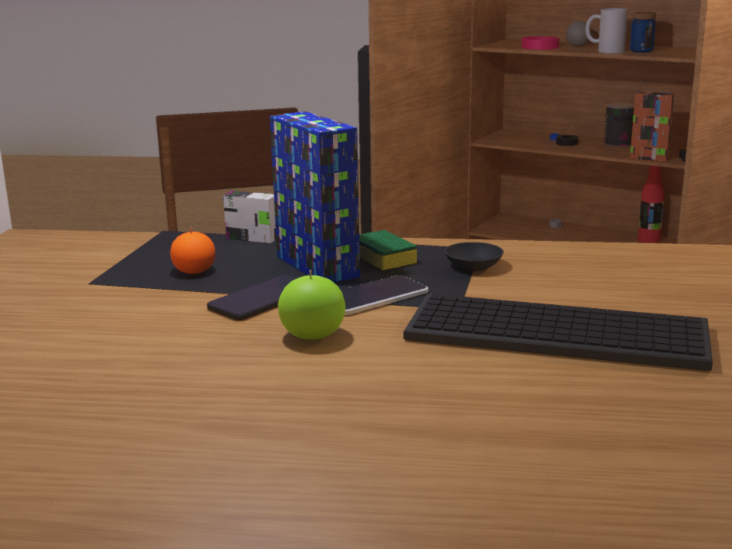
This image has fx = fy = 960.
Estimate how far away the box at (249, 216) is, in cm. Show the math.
Actual size: about 7.9 cm
Edges: (249, 192), (249, 240)
Size in the image = 240 - 192 = 48 px
Depth = focal length * actual size / size in the image = 960 * 7.9 / 48 = 158.0 cm
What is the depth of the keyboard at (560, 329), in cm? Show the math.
Actual size: about 35.6 cm
Edges: (413, 315), (710, 344)
Size in the image = sqrt((710 - 413)^2 + (344 - 315)^2) = 298 px
Depth = focal length * actual size / size in the image = 960 * 35.6 / 298 = 114.7 cm
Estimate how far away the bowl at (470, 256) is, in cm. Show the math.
Actual size: about 8.0 cm
Edges: (447, 256), (501, 256)
Size in the image = 501 - 447 = 54 px
Depth = focal length * actual size / size in the image = 960 * 8.0 / 54 = 142.2 cm
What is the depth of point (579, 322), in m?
1.174
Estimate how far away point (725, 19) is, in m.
1.925
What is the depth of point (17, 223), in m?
4.757
